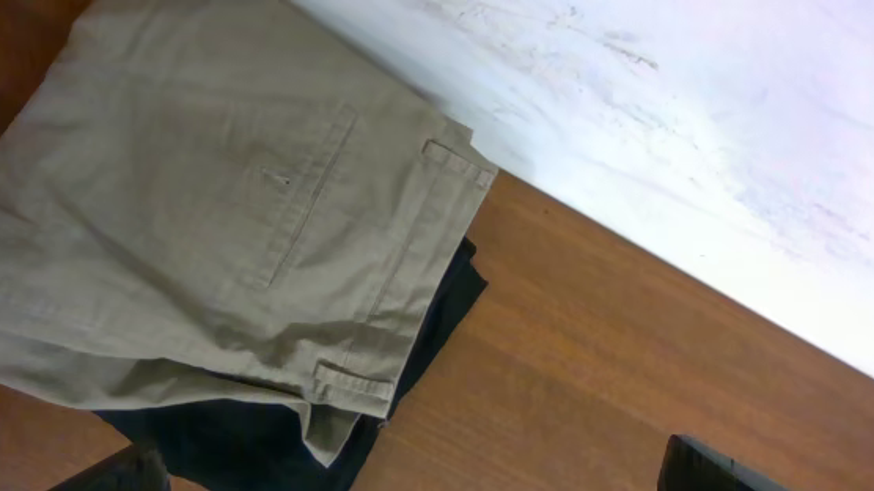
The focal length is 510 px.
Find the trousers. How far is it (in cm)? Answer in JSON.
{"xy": [183, 236], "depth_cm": 32.2}
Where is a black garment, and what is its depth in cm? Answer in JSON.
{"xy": [268, 457], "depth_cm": 33.5}
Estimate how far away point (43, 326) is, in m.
0.283
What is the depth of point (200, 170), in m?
0.334
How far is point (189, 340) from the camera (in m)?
0.302
